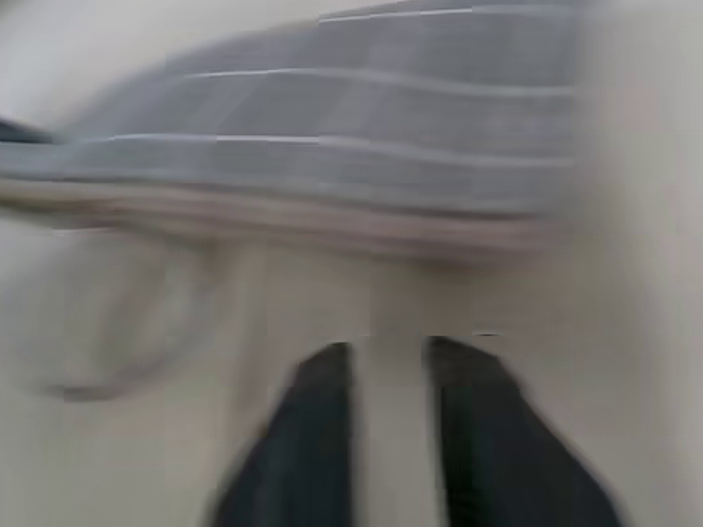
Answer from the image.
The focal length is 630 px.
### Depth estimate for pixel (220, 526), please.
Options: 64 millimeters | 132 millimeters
64 millimeters

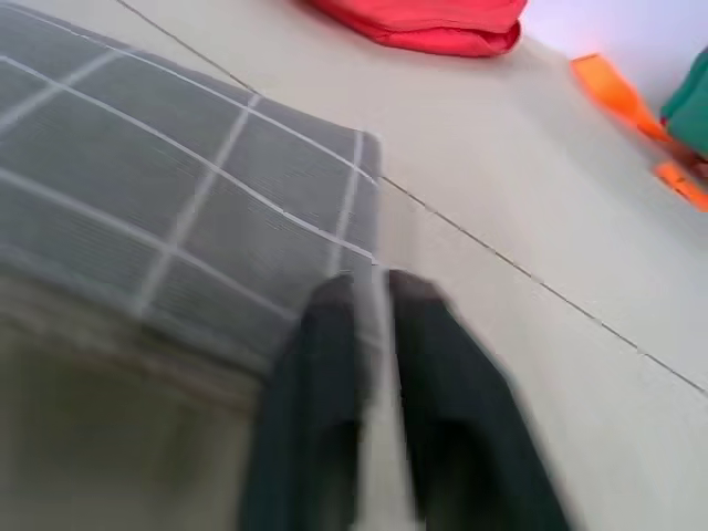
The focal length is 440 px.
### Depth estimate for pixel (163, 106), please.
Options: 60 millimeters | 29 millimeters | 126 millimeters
126 millimeters

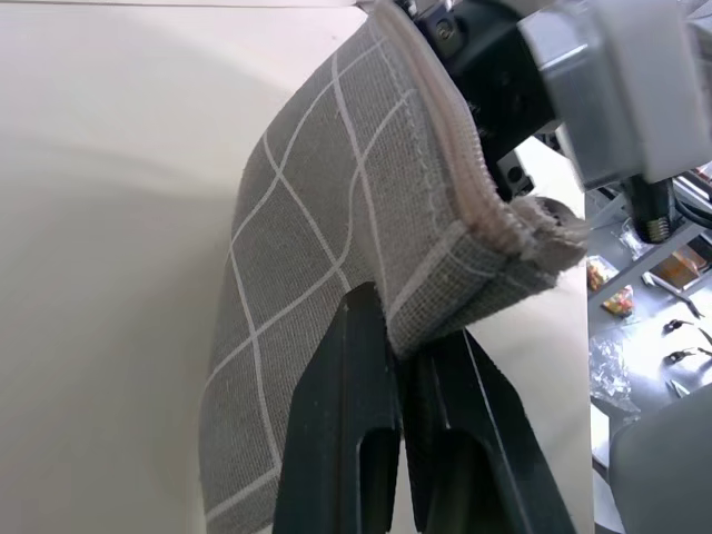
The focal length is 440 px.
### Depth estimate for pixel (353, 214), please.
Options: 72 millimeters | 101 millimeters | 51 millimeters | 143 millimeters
101 millimeters

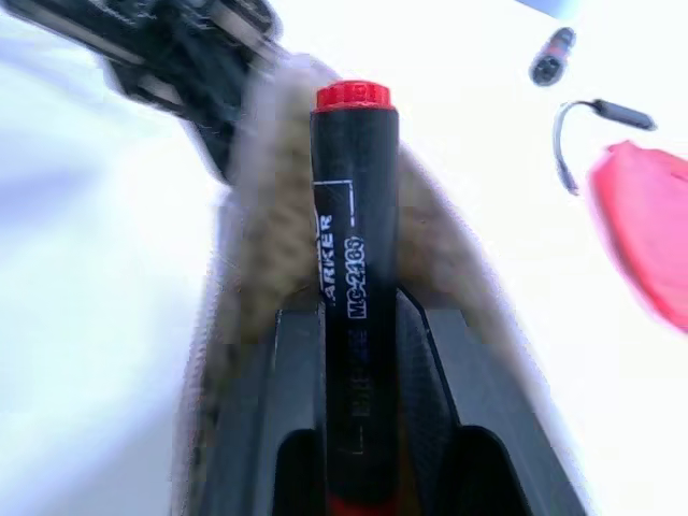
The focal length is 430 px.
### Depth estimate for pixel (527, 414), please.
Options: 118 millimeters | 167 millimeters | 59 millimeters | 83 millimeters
59 millimeters

